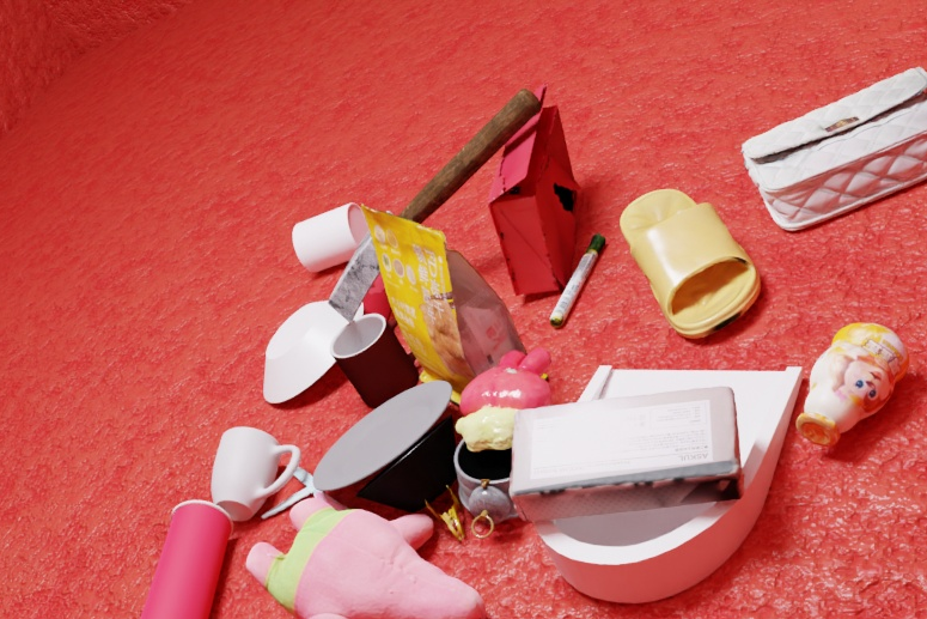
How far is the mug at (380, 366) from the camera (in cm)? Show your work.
Edges: (349, 322), (399, 393)
Physical size ≈ 10.0 cm
Apparent size = √((399 - 349)² + (393 - 322)²) = 87 px
Focal length ≈ 1100 px
Distance from the camera = focal length · physical size / apparent size = 1100 · 10.0 / 87 = 126.4 cm
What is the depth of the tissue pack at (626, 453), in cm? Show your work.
Edges: (512, 467), (737, 441)
Physical size ≈ 18.5 cm
Apparent size = √((737 - 512)² + (467 - 441)²) = 226 px
Distance from the camera = focal length · physical size / apparent size = 1100 · 18.5 / 226 = 90.0 cm
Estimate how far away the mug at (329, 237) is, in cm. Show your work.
Edges: (294, 251), (366, 223)
Physical size ≈ 11.1 cm
Apparent size = √((366 - 294)² + (251 - 223)²) = 77 px
Distance from the camera = focal length · physical size / apparent size = 1100 · 11.1 / 77 = 158.6 cm
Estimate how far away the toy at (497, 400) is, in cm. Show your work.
Edges: (548, 352), (465, 445)
Physical size ≈ 11.8 cm
Apparent size = √((548 - 465)² + (445 - 352)²) = 125 px
Distance from the camera = focal length · physical size / apparent size = 1100 · 11.8 / 125 = 103.8 cm
